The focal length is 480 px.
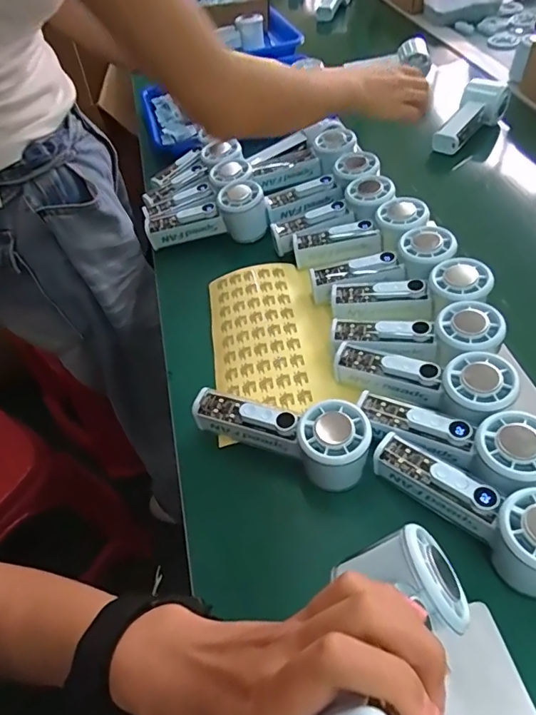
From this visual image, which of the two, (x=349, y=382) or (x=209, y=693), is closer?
(x=209, y=693)

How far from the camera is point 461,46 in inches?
43.08

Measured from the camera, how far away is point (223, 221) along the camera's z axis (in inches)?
23.81

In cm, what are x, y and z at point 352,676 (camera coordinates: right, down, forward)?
(3.0, 11.2, 17.0)

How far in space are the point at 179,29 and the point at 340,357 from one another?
1.220 feet

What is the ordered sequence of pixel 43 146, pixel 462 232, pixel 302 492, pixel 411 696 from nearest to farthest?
pixel 411 696 → pixel 302 492 → pixel 43 146 → pixel 462 232

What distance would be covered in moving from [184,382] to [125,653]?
27.9 cm

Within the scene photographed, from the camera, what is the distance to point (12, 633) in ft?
0.968

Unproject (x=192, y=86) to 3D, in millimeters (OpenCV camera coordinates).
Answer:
(-92, -330, 587)

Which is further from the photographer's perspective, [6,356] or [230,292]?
[6,356]

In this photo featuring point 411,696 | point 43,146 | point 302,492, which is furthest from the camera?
point 43,146

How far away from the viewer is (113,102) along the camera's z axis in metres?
1.015

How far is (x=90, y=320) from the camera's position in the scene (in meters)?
0.623

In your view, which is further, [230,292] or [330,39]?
[330,39]

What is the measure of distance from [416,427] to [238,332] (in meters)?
0.212

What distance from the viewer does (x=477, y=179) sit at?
762 mm

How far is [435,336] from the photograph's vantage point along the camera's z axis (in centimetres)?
44.4

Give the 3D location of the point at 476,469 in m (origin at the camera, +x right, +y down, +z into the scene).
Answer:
(0.162, 0.087, 0.375)

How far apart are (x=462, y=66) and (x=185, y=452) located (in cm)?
114.8

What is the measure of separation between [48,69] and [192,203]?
204 millimetres

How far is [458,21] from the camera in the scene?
3.381ft

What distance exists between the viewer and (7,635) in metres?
0.295

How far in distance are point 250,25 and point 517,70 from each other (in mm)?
520
